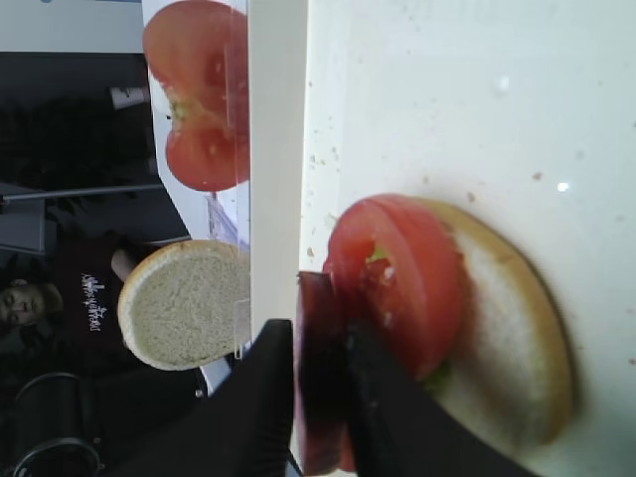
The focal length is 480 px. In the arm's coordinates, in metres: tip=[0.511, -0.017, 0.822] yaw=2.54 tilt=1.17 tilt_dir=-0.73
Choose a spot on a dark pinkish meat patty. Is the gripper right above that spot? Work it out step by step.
Dark pinkish meat patty: at (320, 397)
Going straight down, the gripper lands at: (474, 323)
Gap right in the picture ≈ 0.013 m (as if seen from straight overhead; perspective puts the point's pixel left of the landing spot)
Gap up in the picture ≈ -0.001 m
Picture right, in the arm's axes = (cos(yaw), sin(yaw)) = (cos(2.54), sin(2.54)) = (-0.824, 0.566)
Picture up, in the arm's axes = (-sin(yaw), cos(yaw)) = (-0.566, -0.824)
Move = gap right × picture right + gap up × picture up = 0.013 × (-0.824, 0.566) + (-0.001) × (-0.566, -0.824) = (-0.010, 0.008) m
Target = tip + move = (0.511, -0.017) + (-0.010, 0.008) = (0.501, -0.009) m
Length of the move = √((-0.010)² + 0.008²) = 0.013 m
Lined up (within 0.02 m)? 0.013 < 0.02, so yes
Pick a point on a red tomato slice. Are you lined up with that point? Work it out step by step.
Red tomato slice: at (407, 278)
Going straight down, the gripper lands at: (474, 323)
Gap right in the picture ≈ 0.004 m
Gap up in the picture ≈ 0.019 m
Picture right, in the arm's axes = (cos(yaw), sin(yaw)) = (cos(2.54), sin(2.54)) = (-0.824, 0.566)
Picture up, in the arm's axes = (-sin(yaw), cos(yaw)) = (-0.566, -0.824)
Move = gap right × picture right + gap up × picture up = 0.004 × (-0.824, 0.566) + 0.019 × (-0.566, -0.824) = (-0.014, -0.013) m
Target = tip + move = (0.511, -0.017) + (-0.014, -0.013) = (0.497, -0.030) m
Length of the move = √((-0.014)² + (-0.013)²) = 0.019 m
Lined up (within 0.02 m)? 0.019 < 0.02, so yes
